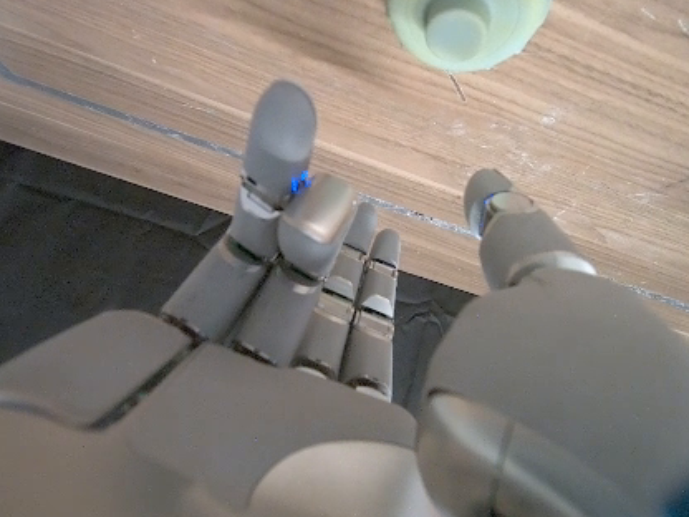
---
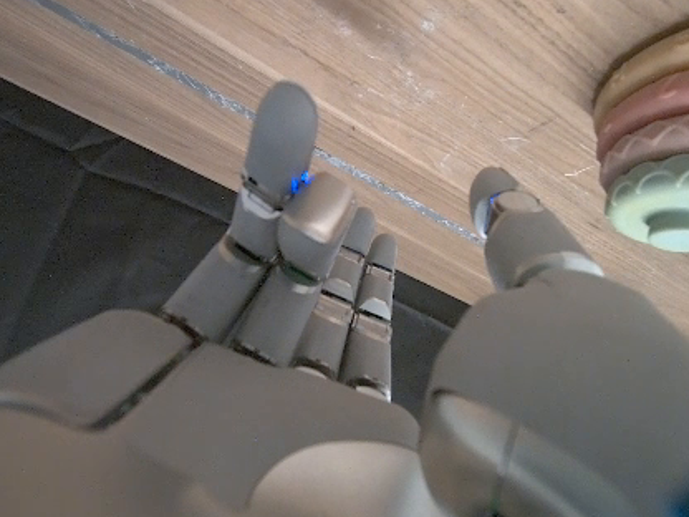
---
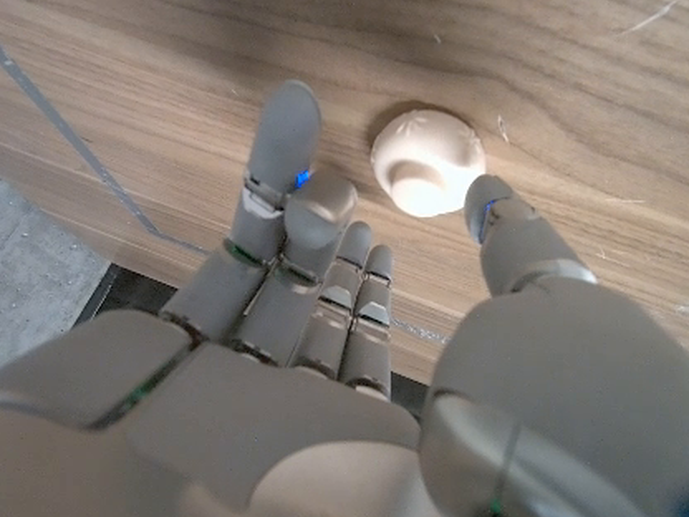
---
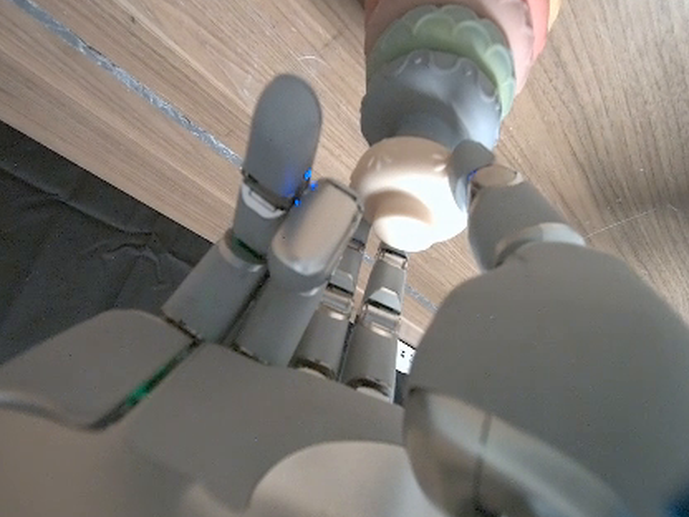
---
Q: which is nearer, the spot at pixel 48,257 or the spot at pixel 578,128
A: the spot at pixel 578,128
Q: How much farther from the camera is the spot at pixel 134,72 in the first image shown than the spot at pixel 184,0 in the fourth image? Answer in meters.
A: 0.048 metres
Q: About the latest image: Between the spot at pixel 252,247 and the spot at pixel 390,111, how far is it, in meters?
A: about 0.084 metres
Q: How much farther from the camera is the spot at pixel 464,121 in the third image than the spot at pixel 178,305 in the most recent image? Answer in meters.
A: 0.069 metres
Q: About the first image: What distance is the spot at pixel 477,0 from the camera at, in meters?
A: about 0.143 metres
